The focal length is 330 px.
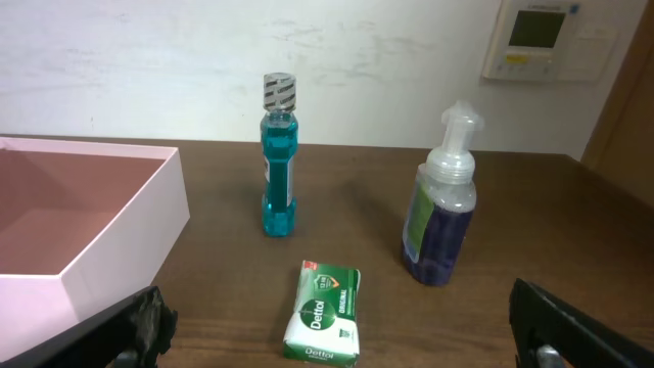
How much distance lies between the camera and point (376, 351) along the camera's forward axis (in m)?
0.268

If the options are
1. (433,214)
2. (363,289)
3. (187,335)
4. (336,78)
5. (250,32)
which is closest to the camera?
(187,335)

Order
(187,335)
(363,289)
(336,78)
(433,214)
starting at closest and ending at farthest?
(187,335) < (433,214) < (363,289) < (336,78)

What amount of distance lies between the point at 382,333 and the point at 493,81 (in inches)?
19.77

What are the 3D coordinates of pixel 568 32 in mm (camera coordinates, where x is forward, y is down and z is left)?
(543, -249, -405)

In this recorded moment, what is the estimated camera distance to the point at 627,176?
1.910ft

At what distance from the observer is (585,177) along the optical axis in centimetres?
58.8

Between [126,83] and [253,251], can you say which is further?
[126,83]

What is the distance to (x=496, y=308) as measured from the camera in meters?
0.315

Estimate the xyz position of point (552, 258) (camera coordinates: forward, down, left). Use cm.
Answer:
(38.5, 8.8, -26.8)

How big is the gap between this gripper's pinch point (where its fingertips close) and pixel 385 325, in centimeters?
22.3

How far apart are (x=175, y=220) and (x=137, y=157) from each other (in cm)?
7.9

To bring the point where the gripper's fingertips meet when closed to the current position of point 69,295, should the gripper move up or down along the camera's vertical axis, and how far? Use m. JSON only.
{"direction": "down", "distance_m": 0.035}

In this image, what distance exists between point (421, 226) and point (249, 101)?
1.296ft

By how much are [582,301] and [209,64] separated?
0.592 m

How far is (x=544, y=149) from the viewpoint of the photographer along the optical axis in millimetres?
666

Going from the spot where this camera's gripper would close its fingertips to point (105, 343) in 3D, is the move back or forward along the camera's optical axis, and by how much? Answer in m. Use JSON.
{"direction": "back", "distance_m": 0.024}

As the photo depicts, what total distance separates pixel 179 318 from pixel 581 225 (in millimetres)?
510

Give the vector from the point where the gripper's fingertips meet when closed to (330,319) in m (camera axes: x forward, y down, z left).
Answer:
(0.159, 0.070, -0.005)

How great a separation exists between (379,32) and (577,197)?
41.2cm

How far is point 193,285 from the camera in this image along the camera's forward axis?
31.4cm

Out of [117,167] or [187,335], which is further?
[117,167]

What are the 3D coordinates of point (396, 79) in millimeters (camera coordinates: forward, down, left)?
(579, -181, -128)

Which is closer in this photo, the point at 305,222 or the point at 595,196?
the point at 305,222

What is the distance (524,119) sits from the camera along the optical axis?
62.9cm

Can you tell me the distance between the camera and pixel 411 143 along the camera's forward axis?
0.644 m

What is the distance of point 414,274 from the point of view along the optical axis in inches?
13.41
